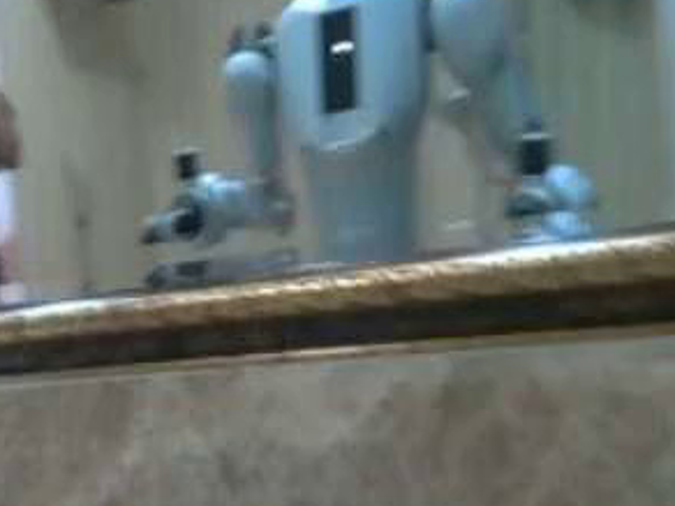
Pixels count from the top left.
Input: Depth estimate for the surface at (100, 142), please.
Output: 214.7cm
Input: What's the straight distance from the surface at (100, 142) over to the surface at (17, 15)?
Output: 39.9cm
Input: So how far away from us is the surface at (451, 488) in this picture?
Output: 58.0cm
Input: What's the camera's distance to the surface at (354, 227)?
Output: 149.8cm
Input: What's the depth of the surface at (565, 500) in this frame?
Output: 54.0cm
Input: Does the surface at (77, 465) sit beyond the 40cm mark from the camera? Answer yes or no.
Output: Yes
